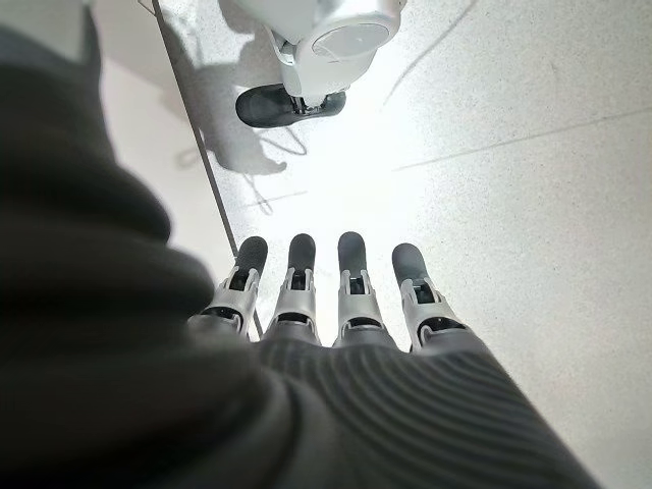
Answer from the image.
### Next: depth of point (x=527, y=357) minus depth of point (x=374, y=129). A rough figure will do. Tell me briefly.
3 inches behind.

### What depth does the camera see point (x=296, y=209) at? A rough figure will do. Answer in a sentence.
I'd say 21 inches.

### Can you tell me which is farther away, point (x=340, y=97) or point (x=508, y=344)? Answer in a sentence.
Point (x=508, y=344) is farther.

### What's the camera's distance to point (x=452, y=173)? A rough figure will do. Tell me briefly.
Close to 20 inches.

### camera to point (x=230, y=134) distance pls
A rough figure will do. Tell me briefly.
Looks like 20 inches.

